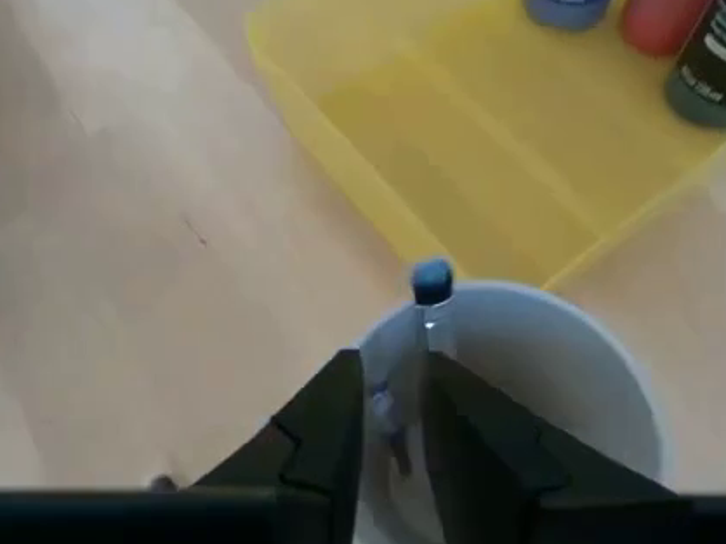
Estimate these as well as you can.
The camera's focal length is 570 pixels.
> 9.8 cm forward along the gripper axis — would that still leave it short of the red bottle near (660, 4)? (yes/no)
yes
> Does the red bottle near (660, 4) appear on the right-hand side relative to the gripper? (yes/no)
yes
